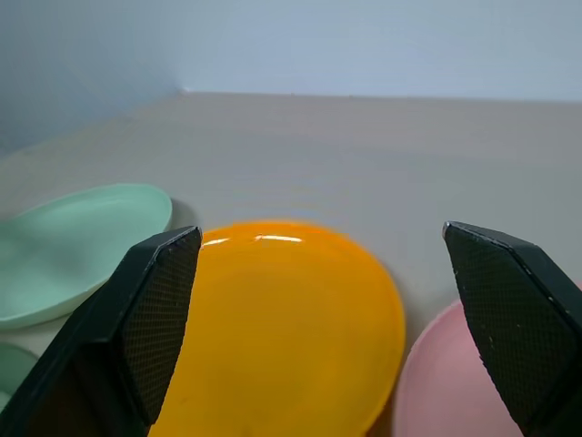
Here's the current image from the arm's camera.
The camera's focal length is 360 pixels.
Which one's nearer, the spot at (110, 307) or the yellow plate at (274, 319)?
spot at (110, 307)

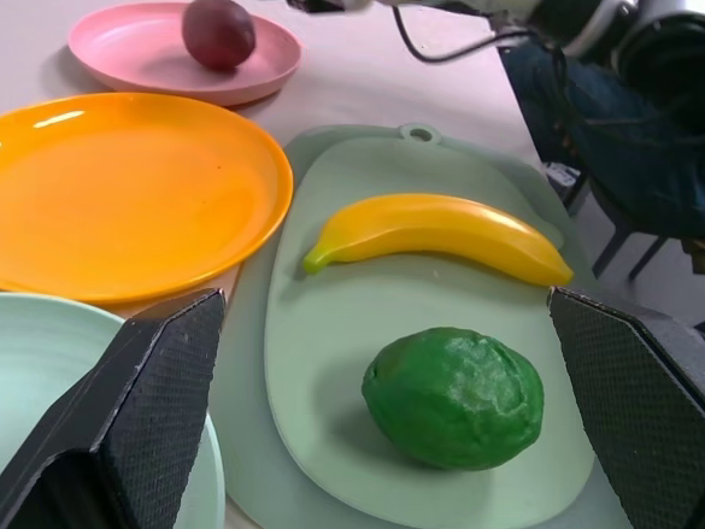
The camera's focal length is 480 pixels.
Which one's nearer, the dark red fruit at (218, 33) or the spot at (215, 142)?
spot at (215, 142)

